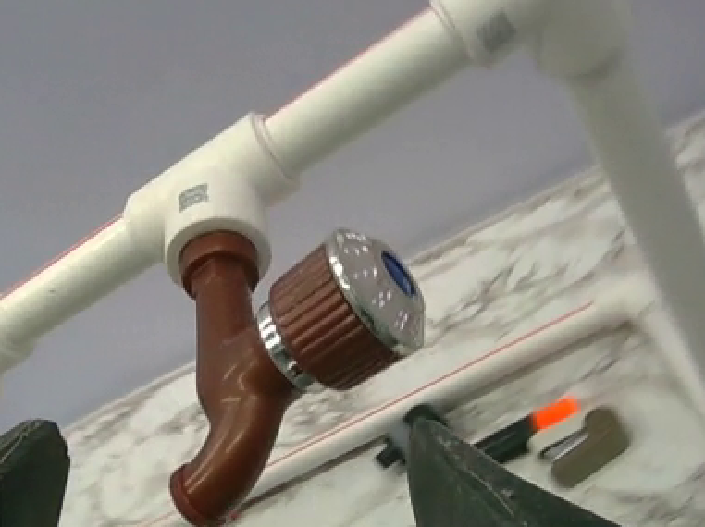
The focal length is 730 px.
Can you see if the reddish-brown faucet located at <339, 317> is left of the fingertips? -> nope
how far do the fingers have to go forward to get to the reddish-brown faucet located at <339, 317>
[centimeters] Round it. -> 4 centimeters
